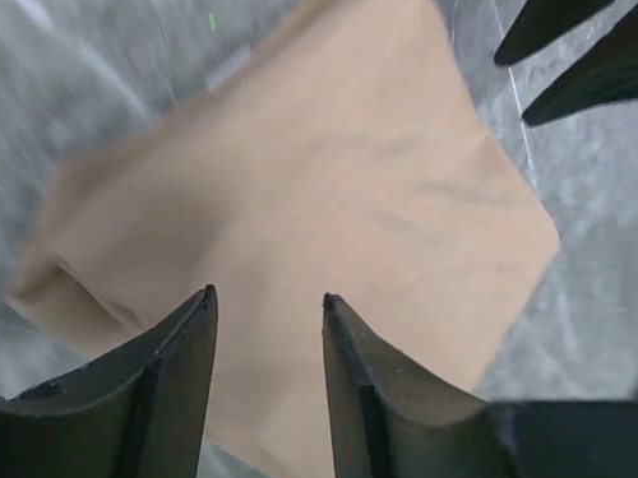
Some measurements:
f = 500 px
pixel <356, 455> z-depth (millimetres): 77
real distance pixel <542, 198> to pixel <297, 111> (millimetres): 240
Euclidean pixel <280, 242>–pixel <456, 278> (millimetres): 103
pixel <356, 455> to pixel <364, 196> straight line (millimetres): 176
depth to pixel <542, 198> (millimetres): 383
